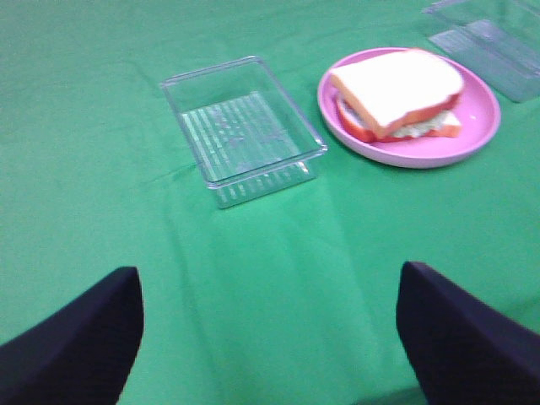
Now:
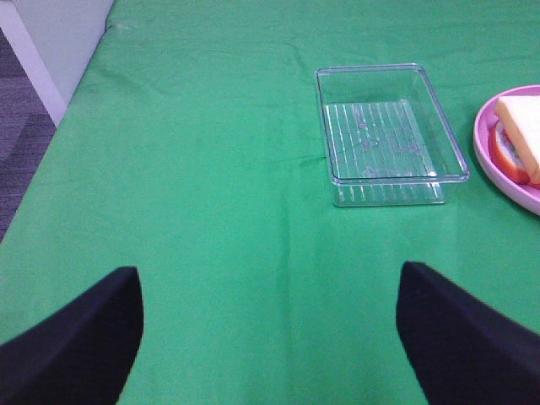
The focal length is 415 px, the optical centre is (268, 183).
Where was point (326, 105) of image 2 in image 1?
[184, 114]
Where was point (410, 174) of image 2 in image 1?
[278, 159]
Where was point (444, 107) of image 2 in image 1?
[291, 90]
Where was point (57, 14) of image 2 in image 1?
out of view
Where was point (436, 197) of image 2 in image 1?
[307, 173]
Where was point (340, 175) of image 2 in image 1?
[216, 178]
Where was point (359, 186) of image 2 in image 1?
[236, 183]
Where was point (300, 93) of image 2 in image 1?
[154, 107]
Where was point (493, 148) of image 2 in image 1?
[340, 117]
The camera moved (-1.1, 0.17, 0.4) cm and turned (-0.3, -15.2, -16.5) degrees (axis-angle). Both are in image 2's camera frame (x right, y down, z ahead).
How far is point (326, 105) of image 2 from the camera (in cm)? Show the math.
In image 1: (184, 114)
Lens distortion: small
With the camera's turn undone = (184, 114) rotated by (0.3, 15.2, 16.5) degrees = (317, 108)
Parallax in x = 317 − 326 = -9 px, too small to triangulate
Depth by eye ≈ 55.0 cm
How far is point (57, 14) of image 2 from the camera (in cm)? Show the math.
In image 1: out of view, so can't triangulate
Depth by eye ≈ 55.8 cm
